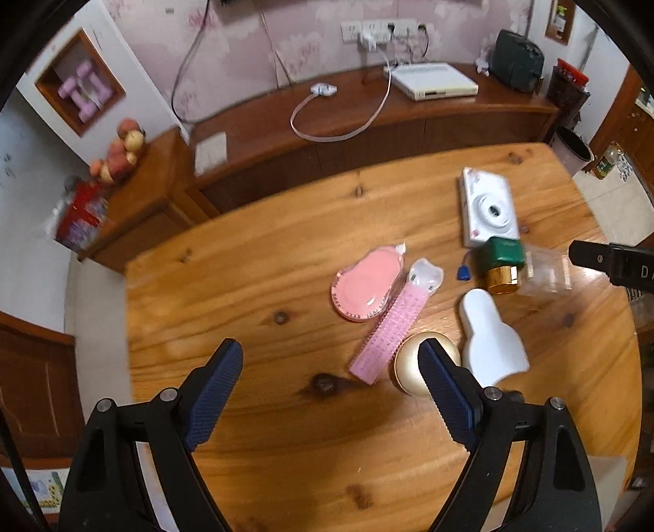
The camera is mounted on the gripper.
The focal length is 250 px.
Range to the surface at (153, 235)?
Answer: 0.696 metres
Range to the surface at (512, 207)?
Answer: 0.205 metres
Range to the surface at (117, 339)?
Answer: 0.974 metres
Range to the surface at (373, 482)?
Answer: 0.152 metres
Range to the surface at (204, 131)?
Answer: 0.836 metres
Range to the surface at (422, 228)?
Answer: 0.231 metres
